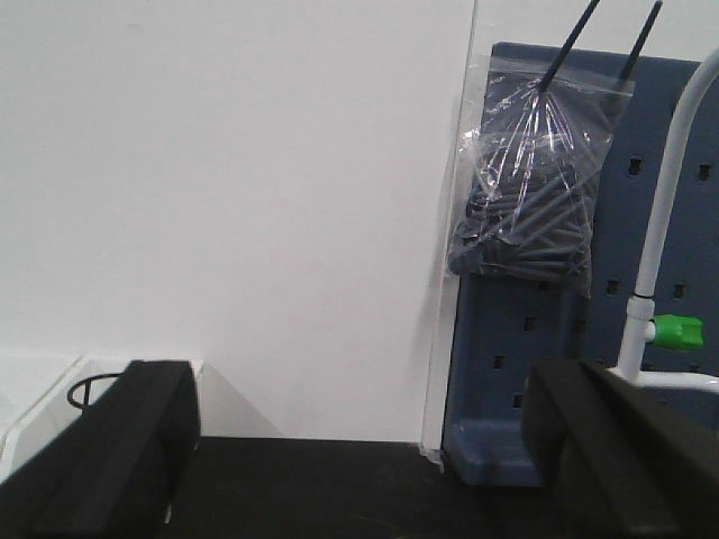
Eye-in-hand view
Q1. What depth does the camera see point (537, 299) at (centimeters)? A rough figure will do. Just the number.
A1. 73

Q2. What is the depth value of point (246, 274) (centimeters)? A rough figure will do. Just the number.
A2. 73

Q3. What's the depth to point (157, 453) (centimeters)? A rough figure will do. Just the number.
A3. 9

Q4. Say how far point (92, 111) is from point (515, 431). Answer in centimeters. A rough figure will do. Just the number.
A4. 68

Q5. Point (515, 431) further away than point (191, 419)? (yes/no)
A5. Yes

